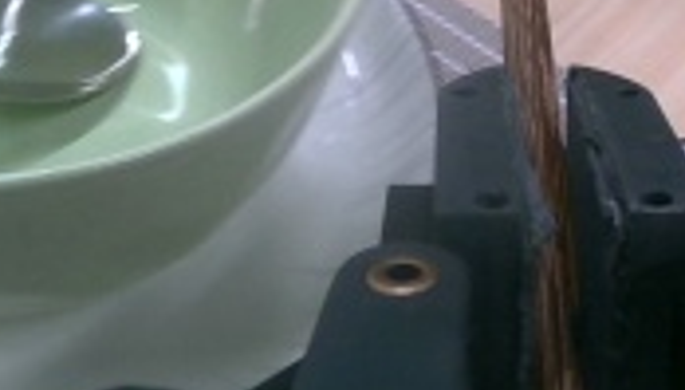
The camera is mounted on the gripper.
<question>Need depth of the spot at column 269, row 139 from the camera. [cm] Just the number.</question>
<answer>14.1</answer>
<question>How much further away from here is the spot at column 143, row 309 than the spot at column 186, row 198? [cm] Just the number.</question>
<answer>5.1</answer>
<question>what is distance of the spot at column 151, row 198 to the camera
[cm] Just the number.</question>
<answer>12.7</answer>
